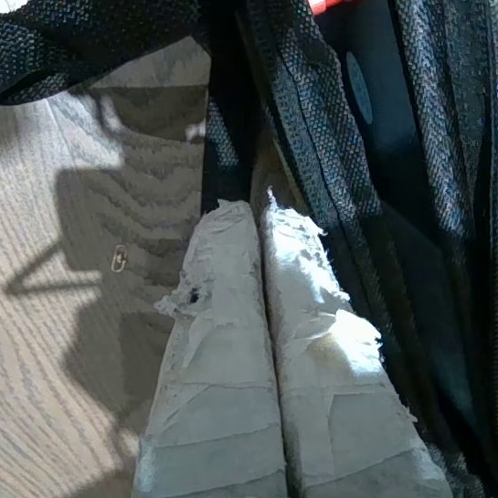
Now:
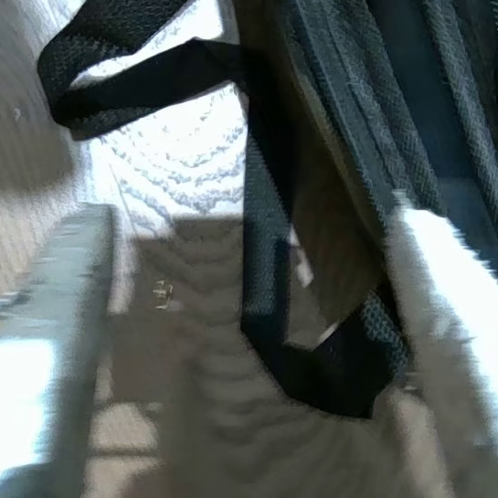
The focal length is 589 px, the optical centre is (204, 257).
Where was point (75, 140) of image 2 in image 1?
[19, 99]
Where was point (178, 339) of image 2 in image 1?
[135, 299]
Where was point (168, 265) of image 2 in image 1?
[124, 230]
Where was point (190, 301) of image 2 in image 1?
[145, 264]
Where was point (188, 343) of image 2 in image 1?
[145, 302]
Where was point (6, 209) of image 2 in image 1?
out of view
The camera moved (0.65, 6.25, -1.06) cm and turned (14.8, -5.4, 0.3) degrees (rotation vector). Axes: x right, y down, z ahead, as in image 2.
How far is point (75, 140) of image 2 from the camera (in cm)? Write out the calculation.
Match in image 1: (19, 99)
Lens distortion: small
Corrected for the turn = (19, 99) rotated by (-14.8, 5.4, -0.3) degrees = (83, 257)
Parallax in y = 257 - 140 = 117 px
Pixels from centre = 257 - 257 = 0 px
Depth = (focal length * move down - pixels from centre * move ahead) / parallax = (589 * 6.25 - 0 * (-1.06)) / 117 = (3681.25 - 0) / 117 = 3681.25 / 117 = 31.5 cm
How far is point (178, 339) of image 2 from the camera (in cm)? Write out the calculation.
Match in image 1: (135, 299)
Lens distortion: small
Corrected for the turn = (135, 299) rotated by (-14.8, 5.4, -0.3) degrees = (190, 458)
Parallax in y = 458 - 339 = 119 px
Pixels from centre = 458 - 257 = 201 px
Depth = (focal length * move down - pixels from centre * move ahead) / parallax = (589 * 6.25 - 201 * (-1.06)) / 119 = (3681.25 - (-213.06)) / 119 = 3894.31 / 119 = 32.7 cm
